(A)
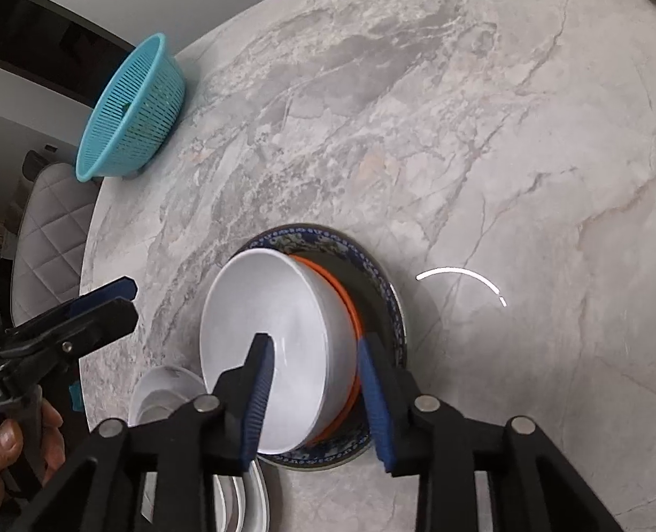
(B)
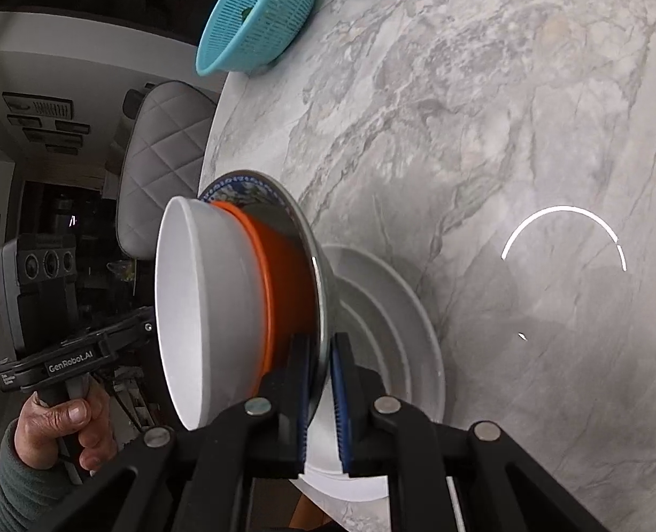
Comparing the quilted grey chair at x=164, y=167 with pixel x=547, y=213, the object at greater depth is the quilted grey chair at x=164, y=167.
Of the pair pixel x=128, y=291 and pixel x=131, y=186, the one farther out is pixel x=128, y=291.
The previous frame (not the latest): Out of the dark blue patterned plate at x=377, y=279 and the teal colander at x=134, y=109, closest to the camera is the dark blue patterned plate.
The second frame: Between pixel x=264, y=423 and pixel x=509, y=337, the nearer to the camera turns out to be pixel x=264, y=423.
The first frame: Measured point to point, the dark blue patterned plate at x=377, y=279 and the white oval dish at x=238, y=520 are 22.5 cm apart.
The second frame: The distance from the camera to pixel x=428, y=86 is 22.0 cm.
